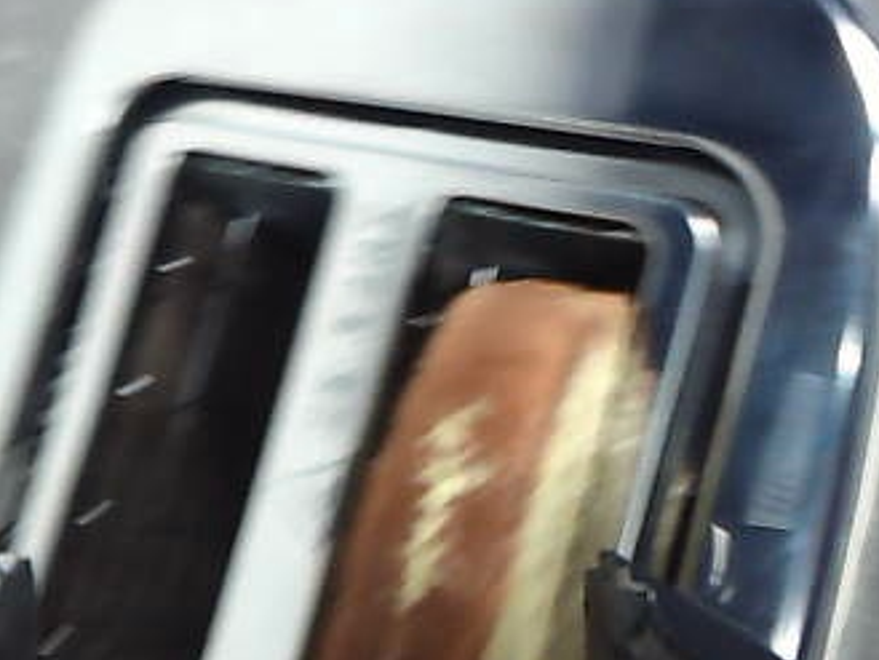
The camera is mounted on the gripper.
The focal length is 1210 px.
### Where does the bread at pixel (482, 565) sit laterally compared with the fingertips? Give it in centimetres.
right: 2.2

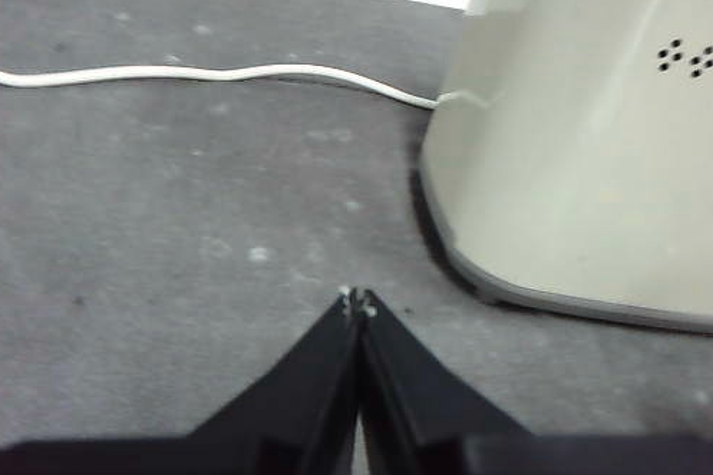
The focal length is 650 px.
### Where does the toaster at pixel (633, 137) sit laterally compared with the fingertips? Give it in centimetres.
right: 10.9

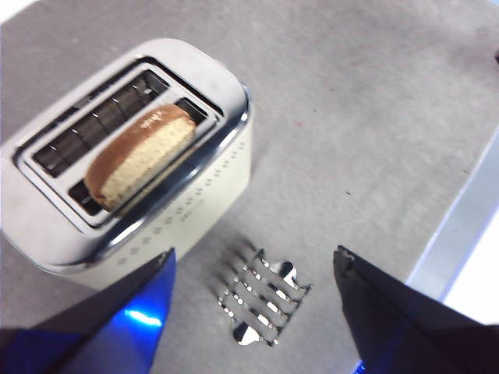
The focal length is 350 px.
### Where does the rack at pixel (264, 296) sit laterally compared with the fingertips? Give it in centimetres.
right: 1.2

